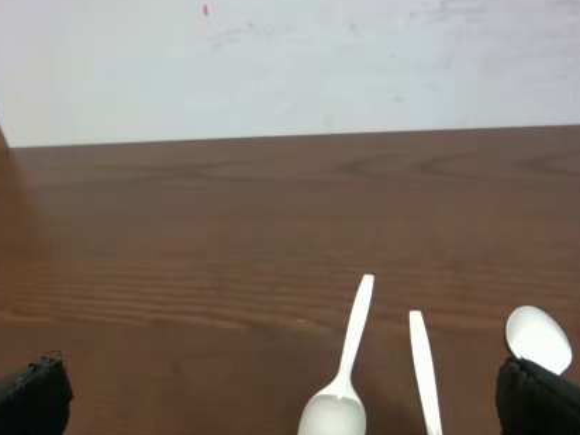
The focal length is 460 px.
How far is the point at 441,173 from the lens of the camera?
50.0 centimetres

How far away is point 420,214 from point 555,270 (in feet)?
0.408

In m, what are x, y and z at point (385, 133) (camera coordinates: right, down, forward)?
(0.124, -0.111, 0.605)

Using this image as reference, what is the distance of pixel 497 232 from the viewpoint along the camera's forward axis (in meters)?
0.404

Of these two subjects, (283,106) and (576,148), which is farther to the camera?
(283,106)

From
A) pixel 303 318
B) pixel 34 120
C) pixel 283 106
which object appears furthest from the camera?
pixel 34 120

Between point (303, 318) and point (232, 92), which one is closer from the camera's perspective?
point (303, 318)

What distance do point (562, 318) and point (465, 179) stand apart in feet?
0.664

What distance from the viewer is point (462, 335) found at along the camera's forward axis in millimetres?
313

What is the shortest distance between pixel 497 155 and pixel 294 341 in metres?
0.344

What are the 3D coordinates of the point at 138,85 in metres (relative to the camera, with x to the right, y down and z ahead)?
(-0.207, -0.180, 0.619)

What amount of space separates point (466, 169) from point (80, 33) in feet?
1.680

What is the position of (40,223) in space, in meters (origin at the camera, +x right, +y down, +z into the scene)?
(-0.280, 0.006, 0.503)

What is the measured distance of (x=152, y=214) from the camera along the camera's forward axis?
49.2cm

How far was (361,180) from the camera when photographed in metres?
0.507

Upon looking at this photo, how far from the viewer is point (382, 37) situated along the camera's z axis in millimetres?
541

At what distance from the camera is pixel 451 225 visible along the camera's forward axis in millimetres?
419

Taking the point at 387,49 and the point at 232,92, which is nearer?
the point at 387,49

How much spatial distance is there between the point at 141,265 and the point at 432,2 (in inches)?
16.60

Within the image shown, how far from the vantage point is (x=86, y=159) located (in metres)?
0.641

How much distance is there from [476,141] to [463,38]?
11.9 centimetres

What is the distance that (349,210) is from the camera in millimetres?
459

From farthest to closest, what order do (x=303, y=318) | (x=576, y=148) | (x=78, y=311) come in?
(x=576, y=148) > (x=78, y=311) > (x=303, y=318)
